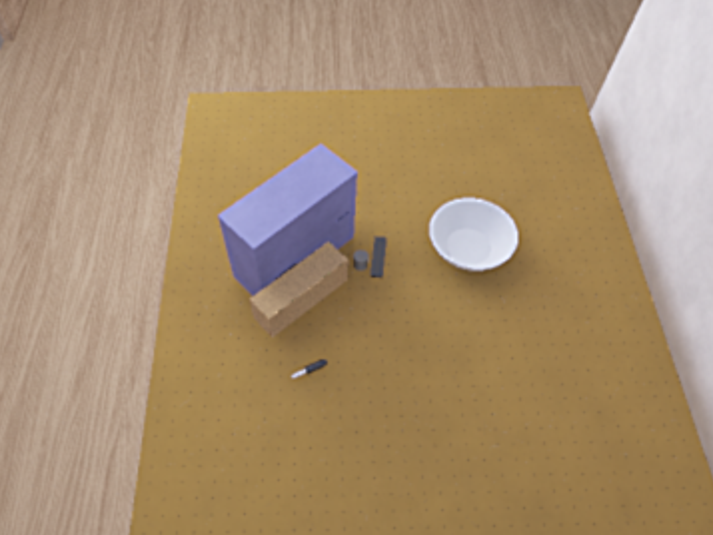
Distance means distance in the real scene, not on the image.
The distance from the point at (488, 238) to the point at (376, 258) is 161 mm.
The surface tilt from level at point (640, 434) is 0 degrees.
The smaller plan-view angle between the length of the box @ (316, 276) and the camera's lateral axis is 43 degrees.
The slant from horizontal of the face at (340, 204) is 90 degrees.
